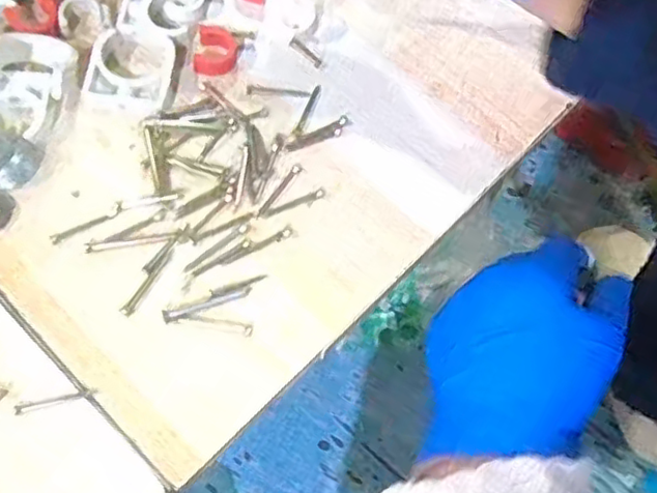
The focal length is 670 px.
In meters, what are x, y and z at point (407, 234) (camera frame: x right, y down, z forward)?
(0.037, -0.005, 0.309)

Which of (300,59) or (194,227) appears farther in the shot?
(300,59)

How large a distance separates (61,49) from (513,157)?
225mm

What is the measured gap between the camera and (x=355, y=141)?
0.324 meters

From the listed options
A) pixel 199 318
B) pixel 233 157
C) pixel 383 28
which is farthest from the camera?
pixel 383 28

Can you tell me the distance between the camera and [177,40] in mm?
336

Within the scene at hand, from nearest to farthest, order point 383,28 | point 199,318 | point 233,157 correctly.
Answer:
point 199,318 → point 233,157 → point 383,28

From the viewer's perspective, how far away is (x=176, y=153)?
31.5 cm

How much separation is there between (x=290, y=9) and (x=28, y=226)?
168 millimetres

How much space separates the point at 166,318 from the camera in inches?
11.19

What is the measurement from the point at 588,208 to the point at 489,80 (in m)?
0.527

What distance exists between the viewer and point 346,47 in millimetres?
343

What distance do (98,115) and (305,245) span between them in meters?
0.116

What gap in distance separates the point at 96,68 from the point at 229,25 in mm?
72

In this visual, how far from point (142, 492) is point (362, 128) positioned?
0.621ft

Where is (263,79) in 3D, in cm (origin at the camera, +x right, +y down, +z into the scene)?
(-3.2, -8.4, 33.5)

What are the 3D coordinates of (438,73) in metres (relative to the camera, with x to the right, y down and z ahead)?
(0.057, -0.089, 0.344)

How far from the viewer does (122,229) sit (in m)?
0.299

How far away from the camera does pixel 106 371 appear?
276 mm

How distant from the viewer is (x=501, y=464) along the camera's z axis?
0.760 feet

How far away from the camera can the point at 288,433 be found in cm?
71.5

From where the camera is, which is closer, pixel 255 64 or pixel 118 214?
pixel 118 214

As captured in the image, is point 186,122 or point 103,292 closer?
point 103,292
